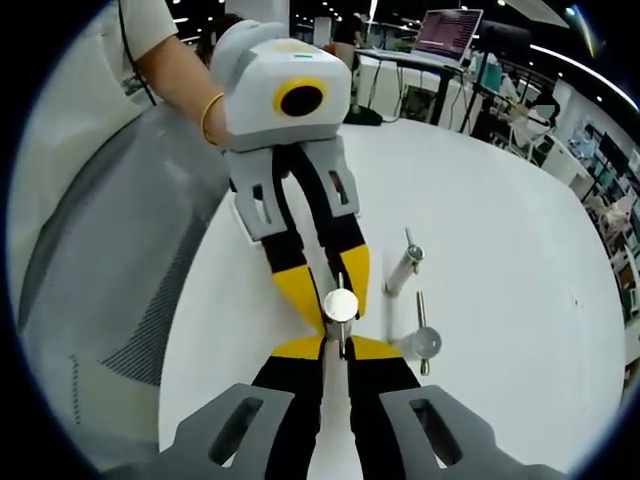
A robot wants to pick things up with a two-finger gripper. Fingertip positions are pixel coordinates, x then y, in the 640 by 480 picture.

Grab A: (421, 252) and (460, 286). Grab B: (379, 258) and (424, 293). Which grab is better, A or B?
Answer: B

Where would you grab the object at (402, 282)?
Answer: [[385, 270], [416, 277]]

